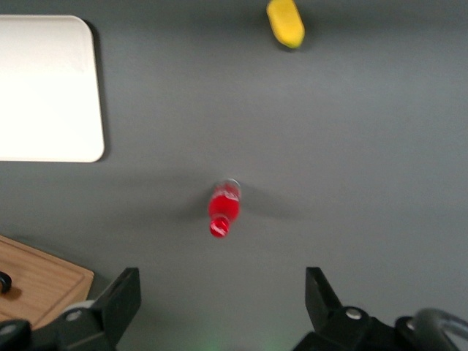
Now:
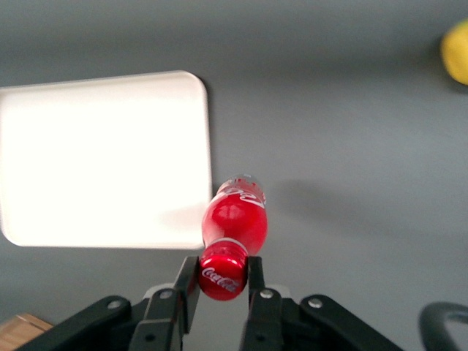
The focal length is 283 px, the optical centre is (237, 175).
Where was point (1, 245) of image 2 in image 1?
out of view
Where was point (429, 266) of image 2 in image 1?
[259, 178]
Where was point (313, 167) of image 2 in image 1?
[178, 101]
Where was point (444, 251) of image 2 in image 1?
[270, 167]
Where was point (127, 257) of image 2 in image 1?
[37, 170]
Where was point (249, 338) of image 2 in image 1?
on the gripper
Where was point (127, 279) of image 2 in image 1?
[39, 187]
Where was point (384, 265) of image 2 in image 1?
[229, 177]
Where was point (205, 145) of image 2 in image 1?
[95, 80]
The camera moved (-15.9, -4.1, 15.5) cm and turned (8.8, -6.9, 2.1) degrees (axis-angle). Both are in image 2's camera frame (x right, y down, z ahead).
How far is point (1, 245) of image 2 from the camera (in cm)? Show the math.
In image 1: out of view, so can't triangulate
Estimated depth ≈ 49.5 cm
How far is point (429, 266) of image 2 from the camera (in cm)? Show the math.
In image 1: (259, 178)
Lens distortion: small
With the camera's turn undone = (259, 178) rotated by (-8.8, 6.9, -2.1) degrees = (295, 221)
Shift in x = 295 - 429 = -134 px
Pixels from centre = 295 - 237 = 58 px
Depth = (focal length * move right - pixels from centre * move ahead) / shift = (283 * (-15.9) - 58 * 15.5) / (-134) = (-4499.7 - 899) / (-134) = -5398.7 / (-134) = 40.3 cm
